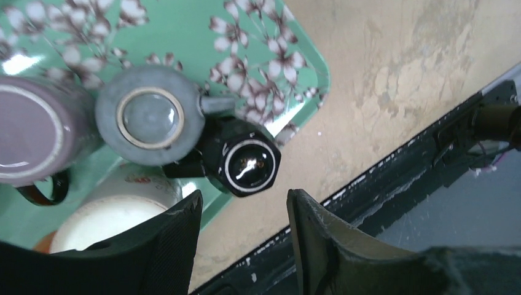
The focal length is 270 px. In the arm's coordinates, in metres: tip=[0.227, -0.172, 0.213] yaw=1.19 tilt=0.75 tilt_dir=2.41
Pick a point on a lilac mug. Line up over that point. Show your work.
Lilac mug: pixel (49, 136)
Where the gripper would land: (225, 166)
Offset right in the picture ≈ -0.132 m
Offset up in the picture ≈ 0.027 m
Picture right, in the arm's axes = (cos(yaw), sin(yaw)) = (cos(1.19), sin(1.19)) = (0.372, 0.928)
Picture up, in the arm's axes = (-sin(yaw), cos(yaw)) = (-0.928, 0.372)
Move = offset right × picture right + offset up × picture up = -0.132 × (0.372, 0.928) + 0.027 × (-0.928, 0.372) = (-0.074, -0.112) m
Target = tip + move = (0.227, -0.172) + (-0.074, -0.112) = (0.153, -0.284) m
Distance to move = √((-0.074)² + (-0.112)²) = 0.134 m
Lined up before the move (within 0.02 m)? 0.134 ≥ 0.02, so no
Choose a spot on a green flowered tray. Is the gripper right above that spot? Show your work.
Green flowered tray: pixel (236, 42)
Where the gripper would land: (225, 166)
Offset right in the picture ≈ 0.033 m
Offset up in the picture ≈ 0.131 m
Picture right, in the arm's axes = (cos(yaw), sin(yaw)) = (cos(1.19), sin(1.19)) = (0.372, 0.928)
Picture up, in the arm's axes = (-sin(yaw), cos(yaw)) = (-0.928, 0.372)
Move = offset right × picture right + offset up × picture up = 0.033 × (0.372, 0.928) + 0.131 × (-0.928, 0.372) = (-0.109, 0.079) m
Target = tip + move = (0.227, -0.172) + (-0.109, 0.079) = (0.118, -0.093) m
Distance to move = √((-0.109)² + 0.079²) = 0.135 m
Lined up (within 0.02 m)? 0.135 ≥ 0.02, so no
